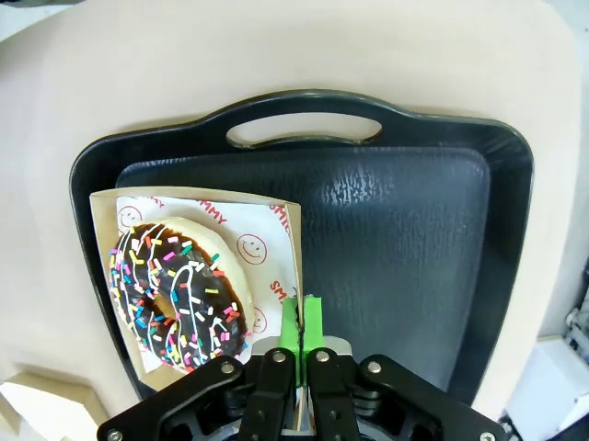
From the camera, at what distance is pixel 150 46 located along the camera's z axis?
0.556ft

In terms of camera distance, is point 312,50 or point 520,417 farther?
point 520,417

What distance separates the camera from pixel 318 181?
197 millimetres

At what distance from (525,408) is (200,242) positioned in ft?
6.61

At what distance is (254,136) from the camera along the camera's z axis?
184 millimetres

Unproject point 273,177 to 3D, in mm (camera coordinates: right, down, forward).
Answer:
(-13, -30, 196)

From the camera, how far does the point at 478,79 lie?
179 mm

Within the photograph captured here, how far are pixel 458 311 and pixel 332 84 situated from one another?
0.19 metres

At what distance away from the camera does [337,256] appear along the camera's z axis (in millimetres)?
214

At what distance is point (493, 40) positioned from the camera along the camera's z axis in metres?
0.17

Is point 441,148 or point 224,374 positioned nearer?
point 224,374

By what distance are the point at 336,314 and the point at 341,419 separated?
0.15 m

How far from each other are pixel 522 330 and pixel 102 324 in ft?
1.23

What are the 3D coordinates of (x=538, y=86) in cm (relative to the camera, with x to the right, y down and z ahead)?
(17.4, -10.2, 17.9)

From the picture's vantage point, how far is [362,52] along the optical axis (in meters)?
0.17

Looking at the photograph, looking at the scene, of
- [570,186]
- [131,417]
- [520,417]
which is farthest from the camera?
[520,417]

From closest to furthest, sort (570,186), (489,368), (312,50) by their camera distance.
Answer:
(312,50), (570,186), (489,368)

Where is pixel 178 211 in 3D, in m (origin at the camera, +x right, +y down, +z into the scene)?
(-0.057, -0.008, 0.156)

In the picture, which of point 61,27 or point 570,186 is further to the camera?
point 570,186

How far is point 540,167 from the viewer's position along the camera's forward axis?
0.653 feet

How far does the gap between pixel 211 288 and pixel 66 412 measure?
0.29 metres

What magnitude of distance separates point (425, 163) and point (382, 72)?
0.06 metres

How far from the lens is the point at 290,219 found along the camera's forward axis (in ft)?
0.47
